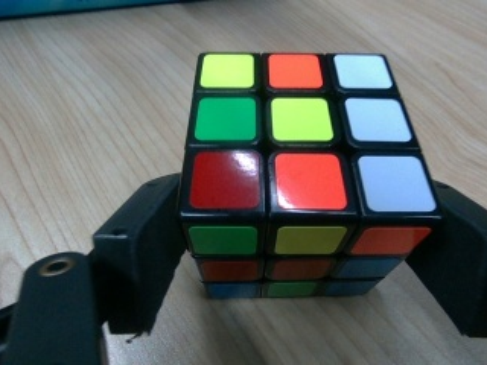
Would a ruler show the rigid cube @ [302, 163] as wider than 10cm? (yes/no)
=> no
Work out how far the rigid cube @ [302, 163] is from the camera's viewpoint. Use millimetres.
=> I'd estimate 65mm.
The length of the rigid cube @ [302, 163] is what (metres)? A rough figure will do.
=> About 0.07m.
